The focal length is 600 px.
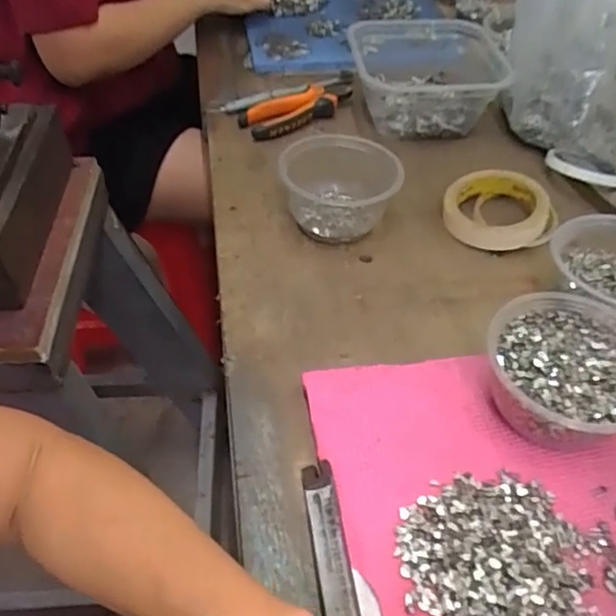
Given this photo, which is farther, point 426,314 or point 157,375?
point 157,375

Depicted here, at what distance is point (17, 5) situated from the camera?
751mm

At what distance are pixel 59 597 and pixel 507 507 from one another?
0.73 metres

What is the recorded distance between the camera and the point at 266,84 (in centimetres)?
78.2

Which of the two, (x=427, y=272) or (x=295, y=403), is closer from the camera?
(x=295, y=403)

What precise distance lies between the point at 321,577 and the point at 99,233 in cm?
51.9

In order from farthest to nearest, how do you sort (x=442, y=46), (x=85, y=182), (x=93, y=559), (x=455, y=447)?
(x=442, y=46) > (x=85, y=182) > (x=455, y=447) > (x=93, y=559)

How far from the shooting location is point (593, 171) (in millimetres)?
628

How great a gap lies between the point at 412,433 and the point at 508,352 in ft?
0.29

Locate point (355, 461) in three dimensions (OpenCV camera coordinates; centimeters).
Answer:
(3.3, 10.5, 41.2)

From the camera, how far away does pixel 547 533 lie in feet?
1.24

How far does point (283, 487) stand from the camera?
41.1 cm

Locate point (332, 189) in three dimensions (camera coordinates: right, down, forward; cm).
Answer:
(2.6, -12.2, 62.0)

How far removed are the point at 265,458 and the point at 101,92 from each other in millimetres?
658

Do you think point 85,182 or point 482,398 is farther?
point 85,182

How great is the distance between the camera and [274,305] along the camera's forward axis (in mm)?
520

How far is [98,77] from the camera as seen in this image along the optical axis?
0.84m

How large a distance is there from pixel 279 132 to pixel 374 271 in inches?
9.09

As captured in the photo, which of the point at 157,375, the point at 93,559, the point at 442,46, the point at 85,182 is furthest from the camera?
the point at 157,375

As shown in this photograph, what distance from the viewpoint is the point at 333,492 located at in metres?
0.40

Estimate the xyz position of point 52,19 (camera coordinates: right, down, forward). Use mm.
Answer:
(-318, -358, 748)

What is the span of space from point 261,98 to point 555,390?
50.7 centimetres

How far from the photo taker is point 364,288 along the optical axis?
540 mm
